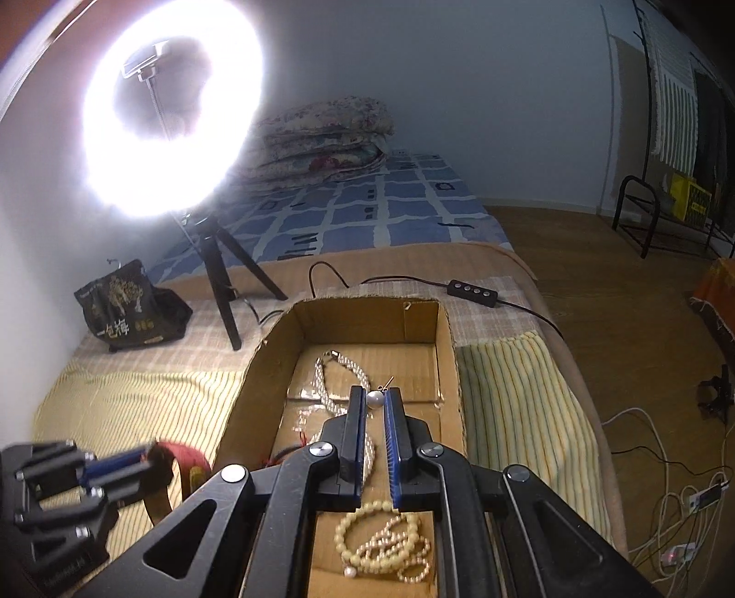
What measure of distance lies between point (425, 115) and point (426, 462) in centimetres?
156.6

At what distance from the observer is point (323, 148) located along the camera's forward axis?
88.0 centimetres

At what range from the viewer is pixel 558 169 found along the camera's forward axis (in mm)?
1237

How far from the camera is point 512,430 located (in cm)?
21.9

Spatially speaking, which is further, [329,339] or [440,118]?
[440,118]

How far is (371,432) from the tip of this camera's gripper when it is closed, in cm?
12.9

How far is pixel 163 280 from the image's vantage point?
0.60 meters

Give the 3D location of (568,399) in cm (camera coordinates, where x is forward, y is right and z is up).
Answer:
(22.4, 19.8, -8.0)

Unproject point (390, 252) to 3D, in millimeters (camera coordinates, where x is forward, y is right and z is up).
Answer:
(485, 37, 117)

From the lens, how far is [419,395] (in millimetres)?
262

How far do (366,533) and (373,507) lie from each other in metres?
0.02

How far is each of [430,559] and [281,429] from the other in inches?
7.12

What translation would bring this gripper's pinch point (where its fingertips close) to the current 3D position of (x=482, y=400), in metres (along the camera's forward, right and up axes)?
(0.119, 0.107, -0.041)

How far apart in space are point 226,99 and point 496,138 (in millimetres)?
1518

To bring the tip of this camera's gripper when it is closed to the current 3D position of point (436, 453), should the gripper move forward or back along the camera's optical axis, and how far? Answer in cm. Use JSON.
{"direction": "back", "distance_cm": 5.2}

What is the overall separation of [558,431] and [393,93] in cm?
152.9

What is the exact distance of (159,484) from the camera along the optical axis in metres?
0.10

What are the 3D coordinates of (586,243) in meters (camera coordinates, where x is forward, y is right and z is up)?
(1.088, 1.104, 0.385)

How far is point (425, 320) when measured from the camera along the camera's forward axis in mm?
292

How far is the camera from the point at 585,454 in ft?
0.59

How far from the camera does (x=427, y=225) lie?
1.929 ft

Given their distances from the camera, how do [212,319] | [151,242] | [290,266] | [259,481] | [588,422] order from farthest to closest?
[151,242] → [290,266] → [212,319] → [588,422] → [259,481]

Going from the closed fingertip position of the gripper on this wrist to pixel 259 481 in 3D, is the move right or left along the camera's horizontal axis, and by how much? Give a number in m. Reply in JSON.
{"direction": "left", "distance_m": 0.033}

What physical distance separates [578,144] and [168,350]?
203.4 centimetres

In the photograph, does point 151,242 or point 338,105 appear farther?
point 338,105

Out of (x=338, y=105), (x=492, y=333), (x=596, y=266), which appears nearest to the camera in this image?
(x=492, y=333)

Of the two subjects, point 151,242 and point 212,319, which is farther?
point 151,242
